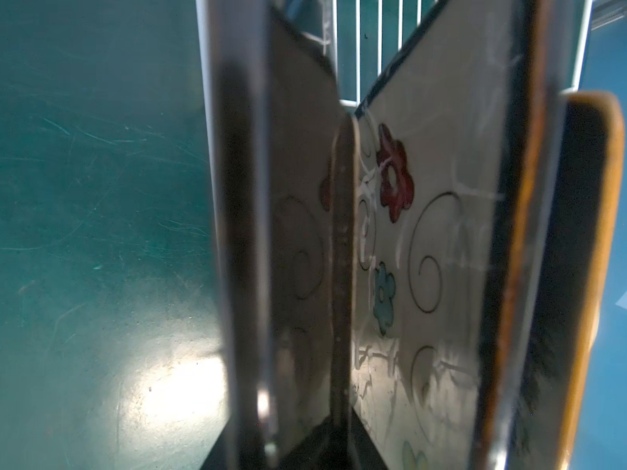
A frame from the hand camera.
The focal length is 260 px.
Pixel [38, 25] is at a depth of 6.3 inches.
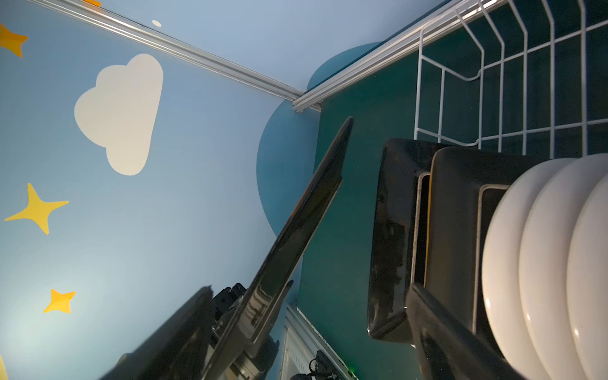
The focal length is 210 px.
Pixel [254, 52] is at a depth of 24.2 inches.
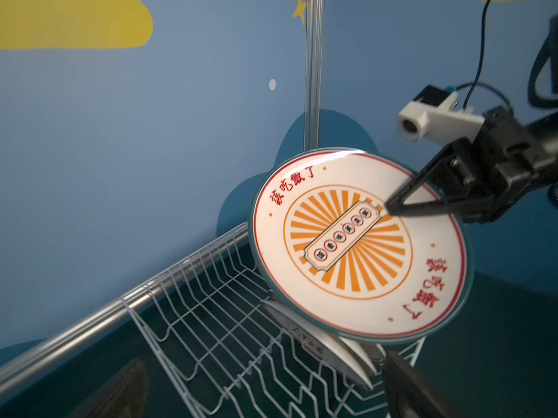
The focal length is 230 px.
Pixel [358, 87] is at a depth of 28.0 inches.
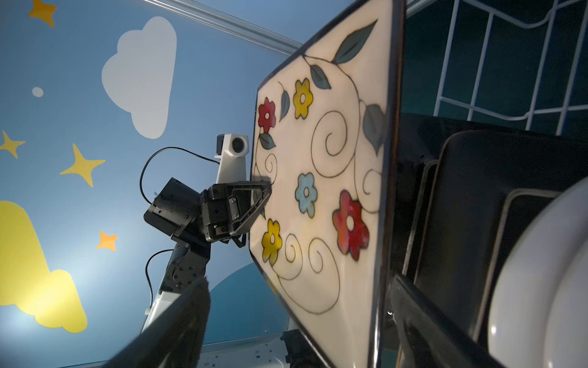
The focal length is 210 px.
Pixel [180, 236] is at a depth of 12.7 inches.
